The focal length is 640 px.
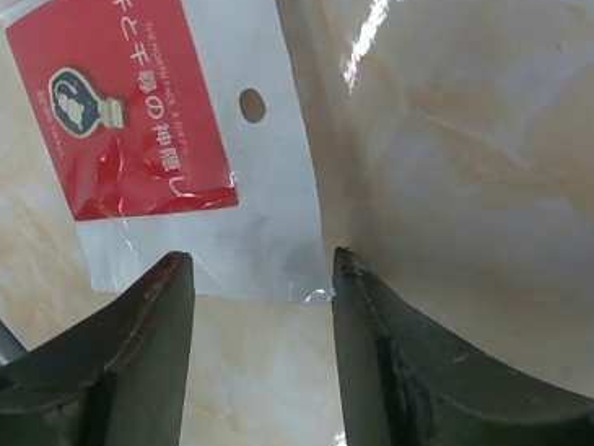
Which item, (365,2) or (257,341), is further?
(257,341)

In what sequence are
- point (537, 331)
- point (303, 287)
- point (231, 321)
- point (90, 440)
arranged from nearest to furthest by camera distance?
point (90, 440)
point (537, 331)
point (303, 287)
point (231, 321)

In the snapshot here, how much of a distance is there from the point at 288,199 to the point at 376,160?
0.088 feet

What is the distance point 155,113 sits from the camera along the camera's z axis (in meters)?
0.166

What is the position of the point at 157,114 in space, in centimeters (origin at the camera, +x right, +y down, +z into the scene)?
(-3.7, -2.9, 16.5)

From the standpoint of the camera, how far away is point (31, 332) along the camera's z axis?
25.8 cm

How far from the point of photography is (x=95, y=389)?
71 mm

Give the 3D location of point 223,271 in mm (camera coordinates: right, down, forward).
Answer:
(-21, 13, 179)

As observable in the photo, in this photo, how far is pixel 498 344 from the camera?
140mm

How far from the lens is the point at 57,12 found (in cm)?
17.6

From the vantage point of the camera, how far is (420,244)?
14.2cm

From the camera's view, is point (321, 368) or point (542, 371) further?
point (321, 368)

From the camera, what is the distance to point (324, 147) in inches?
5.76

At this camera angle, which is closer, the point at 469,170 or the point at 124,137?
the point at 469,170

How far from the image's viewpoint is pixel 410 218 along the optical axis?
0.141 meters

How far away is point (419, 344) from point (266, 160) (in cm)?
7.6

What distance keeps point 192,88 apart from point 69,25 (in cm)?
4.8

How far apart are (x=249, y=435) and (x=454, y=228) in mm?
102

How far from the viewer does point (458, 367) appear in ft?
0.273

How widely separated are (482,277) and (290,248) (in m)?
0.048

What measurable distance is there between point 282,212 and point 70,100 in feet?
0.249

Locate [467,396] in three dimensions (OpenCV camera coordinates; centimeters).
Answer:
(1.8, 1.8, 7.0)

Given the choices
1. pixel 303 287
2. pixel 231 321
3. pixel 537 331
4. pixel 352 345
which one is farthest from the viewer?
pixel 231 321
